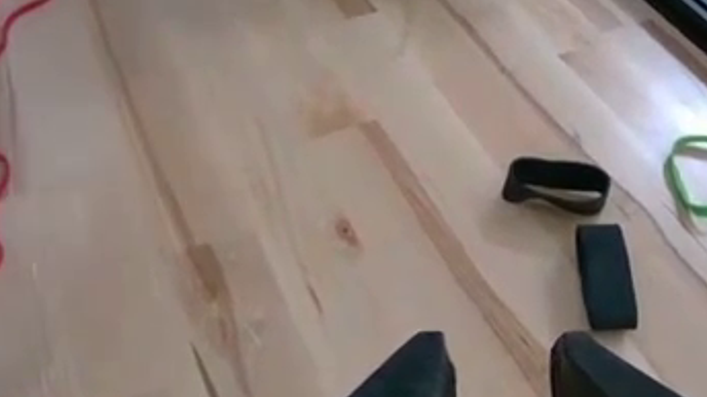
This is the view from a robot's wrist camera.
Point (313, 266) sits 13 inches from the camera.
A straight line from point (658, 29) to point (313, 303) would be 12 inches long.
Point (313, 303) has a depth from the camera of 12 inches.
Measured from the camera, the closer of point (81, 286) and point (397, 81) is point (81, 286).
